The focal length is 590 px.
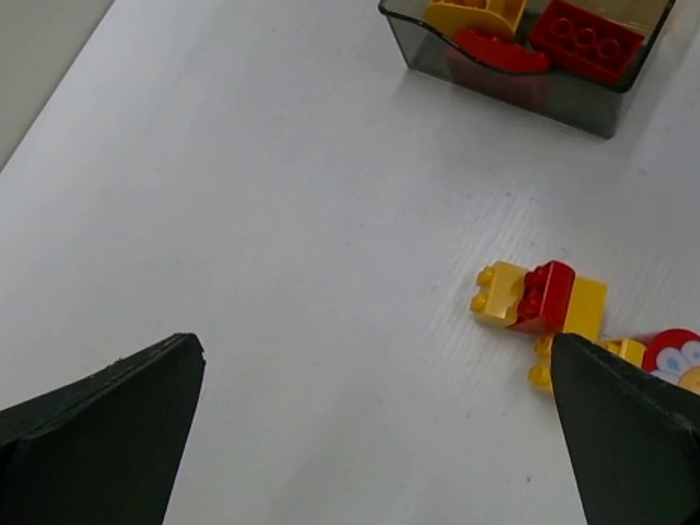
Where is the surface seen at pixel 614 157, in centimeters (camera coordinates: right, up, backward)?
(16.5, 6.6, -35.6)

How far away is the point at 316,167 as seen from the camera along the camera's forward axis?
418 millimetres

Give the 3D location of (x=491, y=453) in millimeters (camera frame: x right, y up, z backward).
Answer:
(81, -110, -330)

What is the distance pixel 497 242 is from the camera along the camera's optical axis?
364 millimetres

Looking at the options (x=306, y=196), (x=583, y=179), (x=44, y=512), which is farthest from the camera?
(x=306, y=196)

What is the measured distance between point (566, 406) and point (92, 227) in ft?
1.361

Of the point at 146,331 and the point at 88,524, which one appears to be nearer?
the point at 88,524

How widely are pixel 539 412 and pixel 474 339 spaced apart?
57mm

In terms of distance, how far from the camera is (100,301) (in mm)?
440

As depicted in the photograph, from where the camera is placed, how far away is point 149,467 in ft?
0.403

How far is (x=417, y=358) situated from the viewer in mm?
359

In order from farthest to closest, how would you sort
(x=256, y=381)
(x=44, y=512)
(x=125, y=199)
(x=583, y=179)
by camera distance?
(x=125, y=199) → (x=256, y=381) → (x=583, y=179) → (x=44, y=512)

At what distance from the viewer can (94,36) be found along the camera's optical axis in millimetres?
517

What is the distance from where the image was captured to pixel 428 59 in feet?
1.273

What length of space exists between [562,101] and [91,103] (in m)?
0.371

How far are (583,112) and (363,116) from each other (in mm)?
149

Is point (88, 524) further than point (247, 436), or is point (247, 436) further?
point (247, 436)

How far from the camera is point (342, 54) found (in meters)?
0.438

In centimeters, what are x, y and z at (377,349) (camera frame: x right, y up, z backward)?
(1.7, -5.5, -36.8)

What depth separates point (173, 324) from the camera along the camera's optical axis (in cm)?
41.7

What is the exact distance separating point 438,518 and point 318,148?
25.6cm

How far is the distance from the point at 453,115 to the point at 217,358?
0.228 meters

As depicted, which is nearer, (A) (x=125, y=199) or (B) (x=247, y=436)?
(B) (x=247, y=436)
